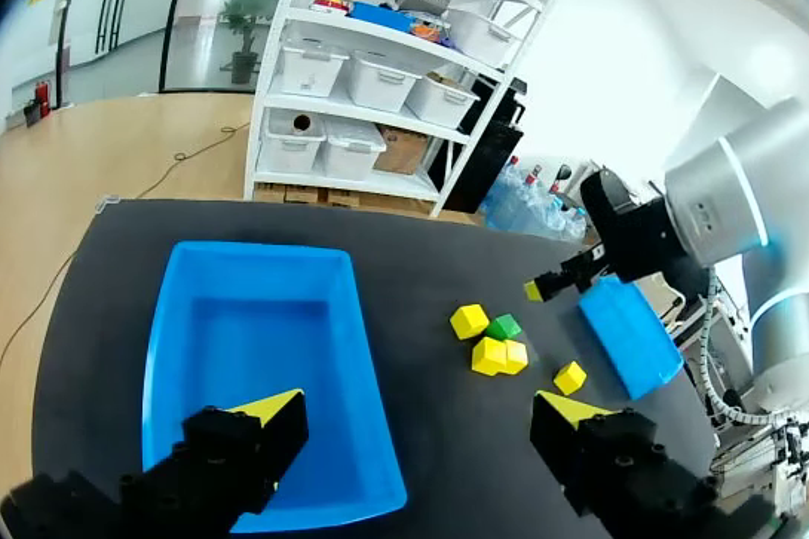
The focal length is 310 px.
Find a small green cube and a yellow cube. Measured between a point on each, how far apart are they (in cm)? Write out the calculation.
Small green cube: pixel (503, 327), depth ≈ 37.8 cm
Yellow cube: pixel (468, 319), depth ≈ 36.4 cm
Offset in the image plane ≈ 4.9 cm
Depth offset = 37.8 − 36.4 = 1.4 cm
Straight-line distance = √(offset in the image plane² + depth offset²) = √(4.9² + 1.4²) = 5.1 cm
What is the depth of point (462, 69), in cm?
162.5
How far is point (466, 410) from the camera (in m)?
0.31
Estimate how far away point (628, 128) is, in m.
2.30
